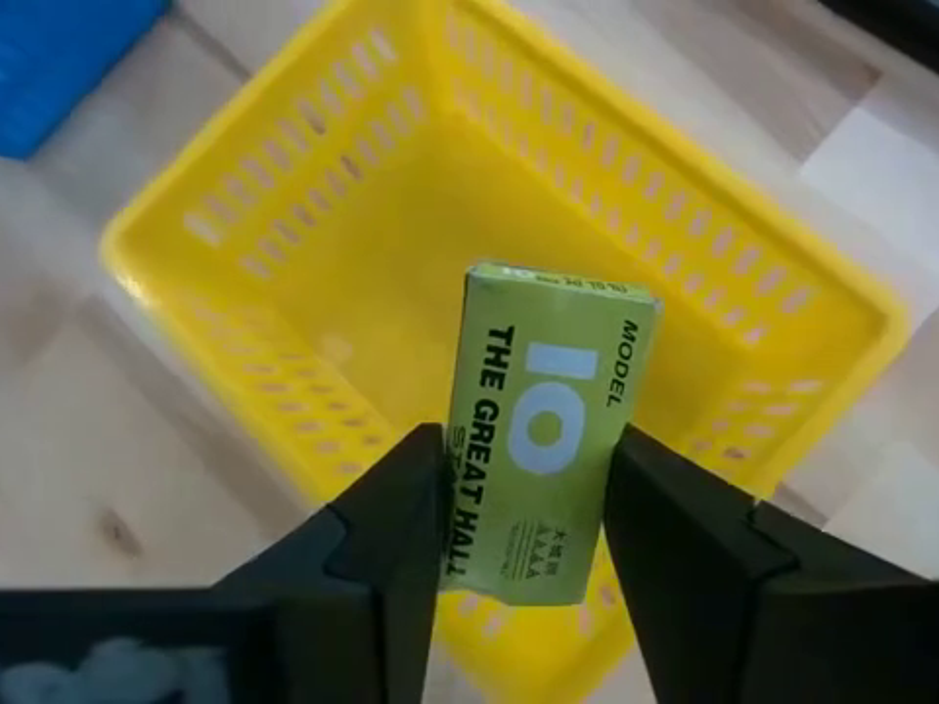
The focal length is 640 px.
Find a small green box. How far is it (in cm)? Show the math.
Location: (540, 482)
Edge pixels: (447, 425), (613, 451)
Span in pixels = √((613 − 447)² + (451 − 425)²) = 168 px
Real span ≈ 2.5 cm
Depth = focal length × real span / span in pixels = 640 × 2.5 / 168 = 9.5 cm
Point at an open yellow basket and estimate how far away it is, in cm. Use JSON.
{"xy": [343, 294], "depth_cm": 20.3}
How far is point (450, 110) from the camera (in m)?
0.201
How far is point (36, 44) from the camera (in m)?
0.204
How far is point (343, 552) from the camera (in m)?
0.063
